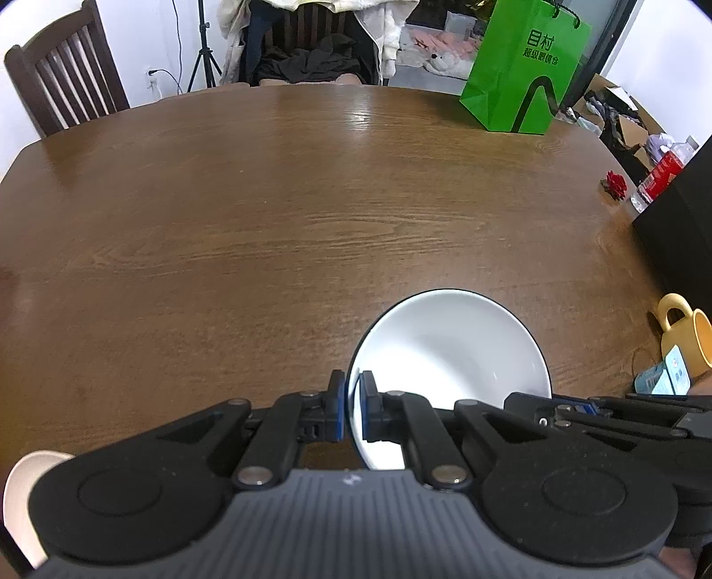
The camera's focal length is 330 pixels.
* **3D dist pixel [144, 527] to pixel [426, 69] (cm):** 300.8
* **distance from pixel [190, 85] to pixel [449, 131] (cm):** 150.6
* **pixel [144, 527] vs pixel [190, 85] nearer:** pixel [144, 527]
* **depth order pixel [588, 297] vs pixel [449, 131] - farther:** pixel [449, 131]
